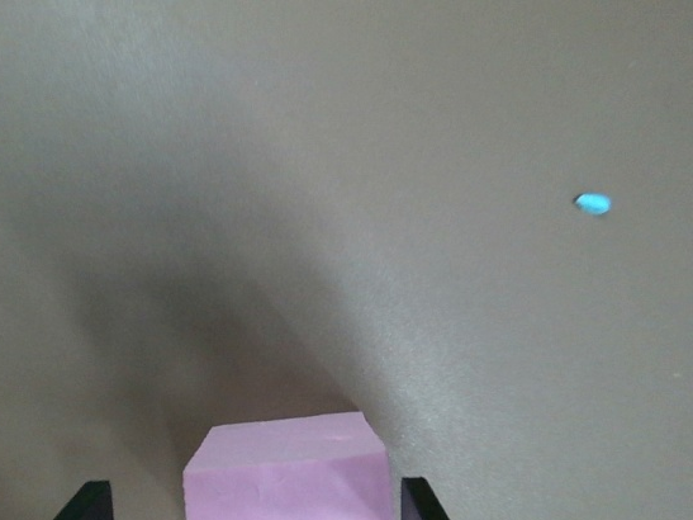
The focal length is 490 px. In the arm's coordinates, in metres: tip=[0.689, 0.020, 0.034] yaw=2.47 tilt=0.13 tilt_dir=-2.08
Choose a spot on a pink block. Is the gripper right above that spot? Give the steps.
Pink block: pixel (290, 509)
Spot straight below the gripper: (258, 485)
Offset right in the image ≈ 0.011 m
Offset up in the image ≈ 0.000 m
Image right, in the arm's axes = (cos(yaw), sin(yaw)) = (cos(2.47), sin(2.47)) = (-0.783, 0.622)
Image up, in the arm's axes = (-sin(yaw), cos(yaw)) = (-0.622, -0.783)
Move = offset right × image right + offset up × image up = 0.011 × (-0.783, 0.622) + 0.000 × (-0.622, -0.783) = (-0.009, 0.007) m
Target = tip + move = (0.689, 0.020) + (-0.009, 0.007) = (0.680, 0.027) m
Length of the move = √((-0.009)² + 0.007²) = 0.011 m
Lined up (within 0.02 m)? 0.011 < 0.02, so yes
